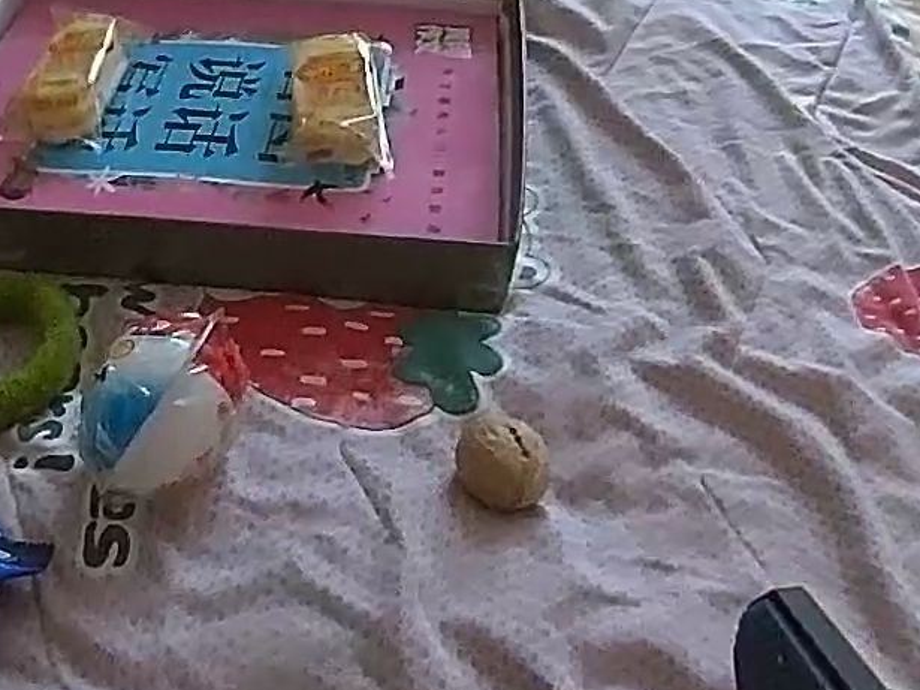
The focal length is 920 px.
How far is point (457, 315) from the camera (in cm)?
36.9
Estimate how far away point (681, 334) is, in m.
0.355
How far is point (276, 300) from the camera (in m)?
0.370
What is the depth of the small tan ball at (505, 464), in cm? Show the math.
True span ~ 3.2 cm
Edges: (459, 441), (547, 486)
Span in the image = sqrt((547 - 459)**2 + (486 - 441)**2) = 99 px
Distance = focal length * true span / span in the image = 920 * 3.2 / 99 = 29.7 cm
